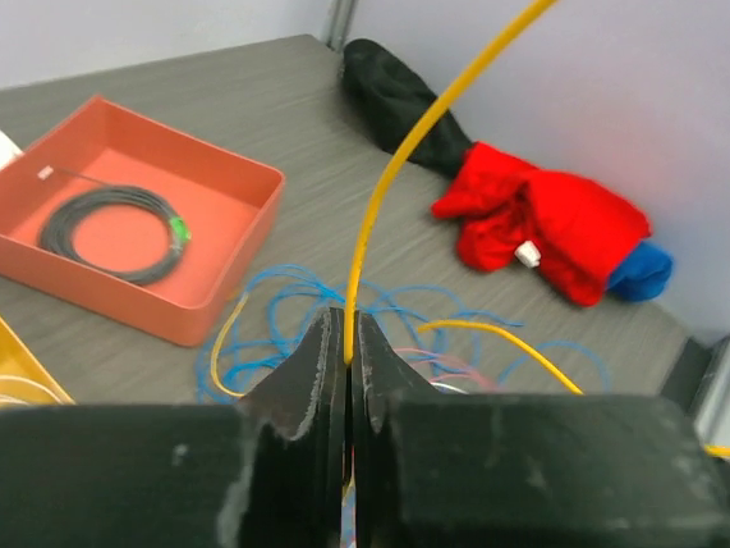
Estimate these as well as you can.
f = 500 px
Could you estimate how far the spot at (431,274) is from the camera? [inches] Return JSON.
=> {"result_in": 21.1}
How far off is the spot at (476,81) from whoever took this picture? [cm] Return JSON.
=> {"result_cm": 71.2}
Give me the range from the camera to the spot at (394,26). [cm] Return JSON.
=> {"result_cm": 76.3}
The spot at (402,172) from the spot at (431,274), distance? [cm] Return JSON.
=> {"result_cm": 16.7}
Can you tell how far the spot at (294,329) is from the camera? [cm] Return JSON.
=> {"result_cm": 44.4}
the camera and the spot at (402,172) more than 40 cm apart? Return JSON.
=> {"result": true}
